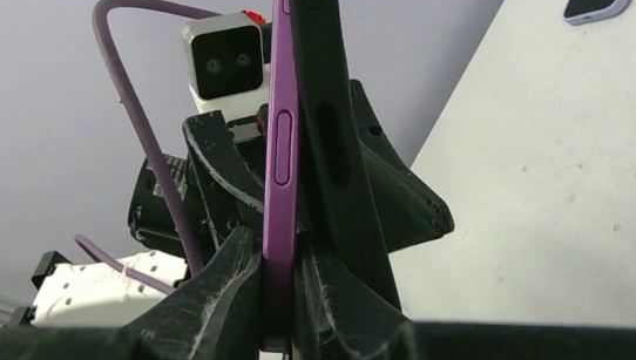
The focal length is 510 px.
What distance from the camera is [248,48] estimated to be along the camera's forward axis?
0.963ft

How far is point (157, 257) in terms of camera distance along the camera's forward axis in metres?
0.427

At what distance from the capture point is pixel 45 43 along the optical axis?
2.162 ft

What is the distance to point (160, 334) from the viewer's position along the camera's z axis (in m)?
0.070

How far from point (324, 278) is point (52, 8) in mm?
695

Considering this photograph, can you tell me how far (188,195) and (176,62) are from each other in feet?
1.408

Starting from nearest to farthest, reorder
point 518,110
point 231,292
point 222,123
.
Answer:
1. point 231,292
2. point 222,123
3. point 518,110

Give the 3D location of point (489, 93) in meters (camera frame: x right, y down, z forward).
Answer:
(0.219, -0.111, 0.663)

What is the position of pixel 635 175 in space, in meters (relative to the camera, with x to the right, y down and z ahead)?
(0.257, -0.004, 0.426)

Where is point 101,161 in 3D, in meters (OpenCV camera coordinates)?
(-0.318, -0.027, 0.728)

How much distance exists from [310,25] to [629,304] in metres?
0.377

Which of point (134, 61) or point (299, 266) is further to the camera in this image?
point (134, 61)

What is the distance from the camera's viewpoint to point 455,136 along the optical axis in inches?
27.45

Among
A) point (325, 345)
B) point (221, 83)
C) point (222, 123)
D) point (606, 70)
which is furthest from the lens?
point (606, 70)

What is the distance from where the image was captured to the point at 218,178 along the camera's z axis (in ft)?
0.785

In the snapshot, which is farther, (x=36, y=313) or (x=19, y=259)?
(x=19, y=259)

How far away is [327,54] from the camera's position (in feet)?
0.398

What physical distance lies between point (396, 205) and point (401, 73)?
57.4cm

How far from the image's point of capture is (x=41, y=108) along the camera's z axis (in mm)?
687

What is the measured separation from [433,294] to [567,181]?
205mm

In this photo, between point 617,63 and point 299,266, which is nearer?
point 299,266

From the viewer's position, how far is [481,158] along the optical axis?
2.058ft

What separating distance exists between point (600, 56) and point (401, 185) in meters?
0.390
